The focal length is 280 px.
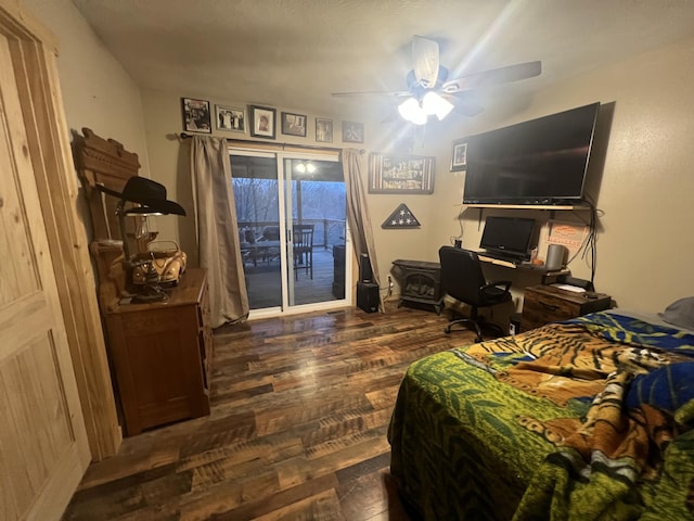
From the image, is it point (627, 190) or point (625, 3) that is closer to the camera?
point (625, 3)

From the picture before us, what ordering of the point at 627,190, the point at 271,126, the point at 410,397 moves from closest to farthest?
the point at 410,397
the point at 627,190
the point at 271,126

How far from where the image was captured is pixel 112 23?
1730 millimetres

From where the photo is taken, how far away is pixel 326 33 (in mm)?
1814

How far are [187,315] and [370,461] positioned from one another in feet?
4.47

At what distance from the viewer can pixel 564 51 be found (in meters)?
2.00

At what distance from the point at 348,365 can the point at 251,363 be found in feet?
2.85

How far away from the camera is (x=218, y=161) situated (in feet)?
9.70

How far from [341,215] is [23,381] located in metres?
3.10

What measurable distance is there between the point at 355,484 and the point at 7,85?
2.32m

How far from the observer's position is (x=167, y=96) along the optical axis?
2789 mm

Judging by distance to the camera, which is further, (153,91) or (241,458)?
(153,91)

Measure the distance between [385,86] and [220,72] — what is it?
1.44 m

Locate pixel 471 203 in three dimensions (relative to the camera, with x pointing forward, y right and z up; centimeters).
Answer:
(325, 144, 66)

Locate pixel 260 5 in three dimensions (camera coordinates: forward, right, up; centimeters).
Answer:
(157, -48, 143)

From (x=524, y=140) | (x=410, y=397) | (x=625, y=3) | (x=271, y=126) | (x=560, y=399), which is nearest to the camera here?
(x=560, y=399)

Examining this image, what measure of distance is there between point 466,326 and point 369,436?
6.79 ft

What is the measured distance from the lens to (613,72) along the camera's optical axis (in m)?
2.17

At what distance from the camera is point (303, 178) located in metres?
3.51

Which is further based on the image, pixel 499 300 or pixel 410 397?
pixel 499 300

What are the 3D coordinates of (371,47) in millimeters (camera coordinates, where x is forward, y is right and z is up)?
(1957, 170, 1486)

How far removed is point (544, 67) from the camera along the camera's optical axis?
224 centimetres

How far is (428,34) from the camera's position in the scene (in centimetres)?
179
